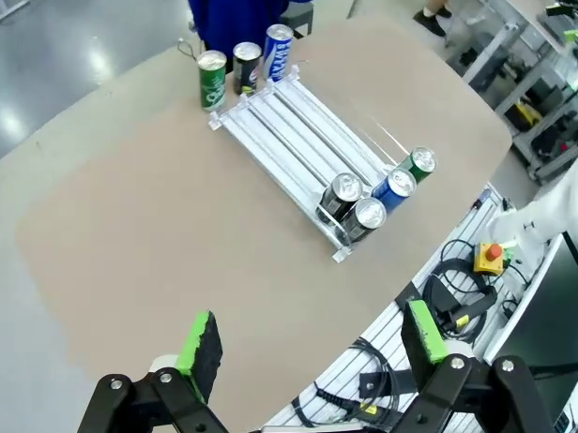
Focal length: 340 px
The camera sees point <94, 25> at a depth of 6.1ft.
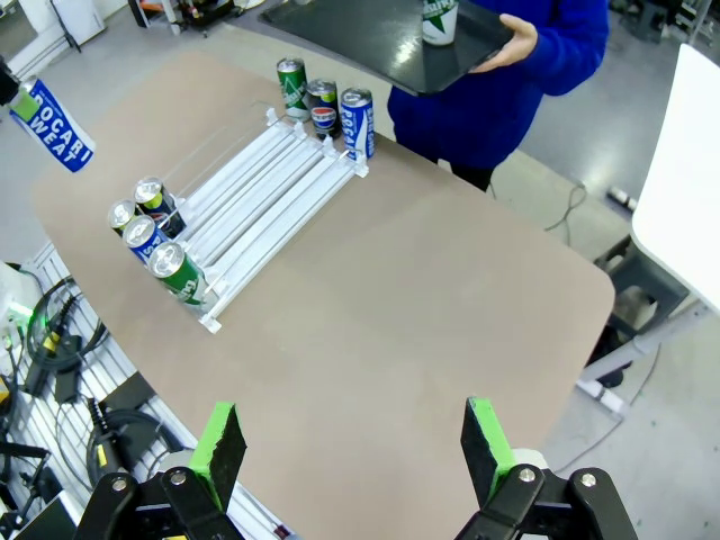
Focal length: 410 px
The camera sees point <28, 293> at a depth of 2.5ft.
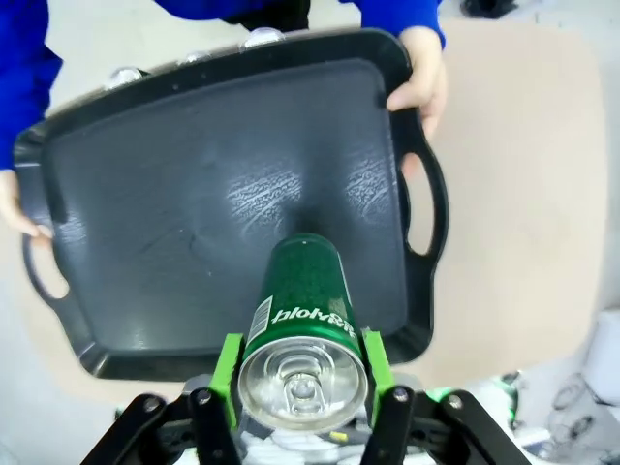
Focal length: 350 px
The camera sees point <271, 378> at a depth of 0.4ft.
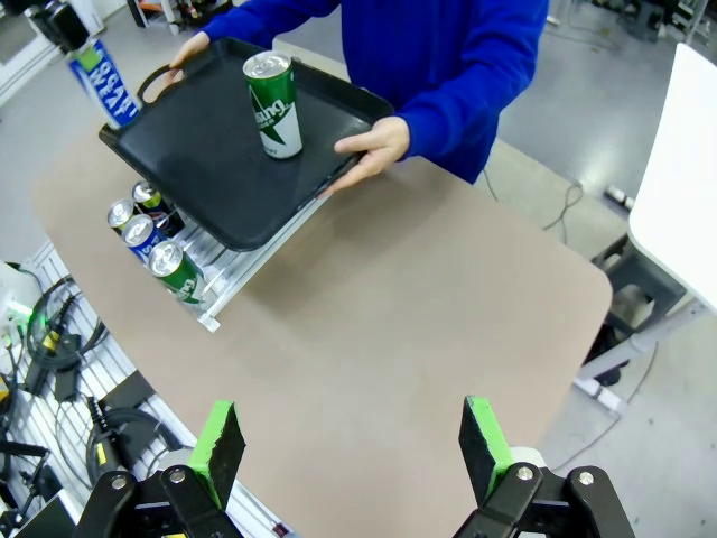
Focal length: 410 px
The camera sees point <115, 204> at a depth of 1.8ft.
